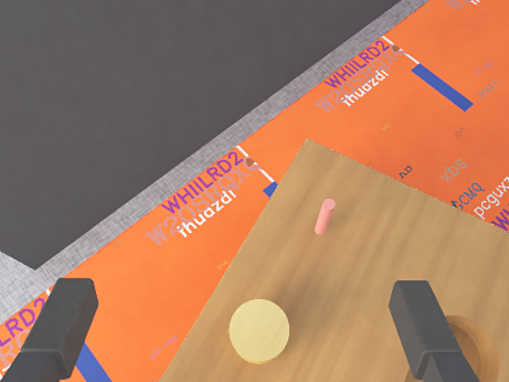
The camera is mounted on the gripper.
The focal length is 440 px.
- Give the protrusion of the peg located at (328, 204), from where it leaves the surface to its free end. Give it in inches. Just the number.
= 1.2
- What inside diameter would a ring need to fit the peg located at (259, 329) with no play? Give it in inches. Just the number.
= 0.9
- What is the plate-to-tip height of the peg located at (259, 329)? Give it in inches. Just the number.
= 0.6
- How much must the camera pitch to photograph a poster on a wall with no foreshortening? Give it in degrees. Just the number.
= 65
